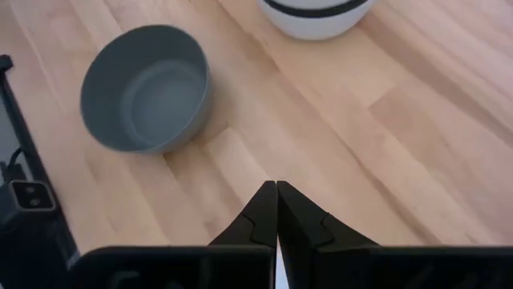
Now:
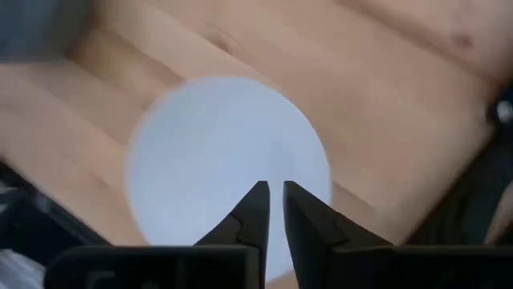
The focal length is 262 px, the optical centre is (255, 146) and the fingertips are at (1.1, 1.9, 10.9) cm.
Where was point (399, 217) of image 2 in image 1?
out of view
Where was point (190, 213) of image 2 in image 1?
out of view
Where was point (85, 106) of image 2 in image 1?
[155, 199]
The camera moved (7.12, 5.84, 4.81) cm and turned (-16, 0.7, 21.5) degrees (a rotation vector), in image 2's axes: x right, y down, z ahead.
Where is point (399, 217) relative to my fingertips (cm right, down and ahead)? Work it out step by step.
Same point in image 1: out of view, so can't triangulate
Depth by eye ≈ 22.3 cm
Right of the camera ≈ 12.4 cm
Down from the camera ≈ 6.1 cm
Offset = (right, down, depth) - fingertips = (12.4, 6.1, 22.3) - (1.1, 1.9, 10.9) = (11.3, 4.2, 11.4) cm
Would closing now pinch that exact spot? no
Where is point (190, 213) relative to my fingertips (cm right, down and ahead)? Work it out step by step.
Same point in image 1: out of view, so can't triangulate
Depth by eye ≈ 21.1 cm
Right of the camera = (x - centre x) · depth / focal length = (190 - 255) · 21.1 / 262 = -5.2 cm
Down from the camera = (y - centre y) · depth / focal length = (213 - 146) · 21.1 / 262 = 5.4 cm
Offset = (right, down, depth) - fingertips = (-5.2, 5.4, 21.1) - (1.1, 1.9, 10.9) = (-6.3, 3.5, 10.2) cm
Would closing now pinch that exact spot? no
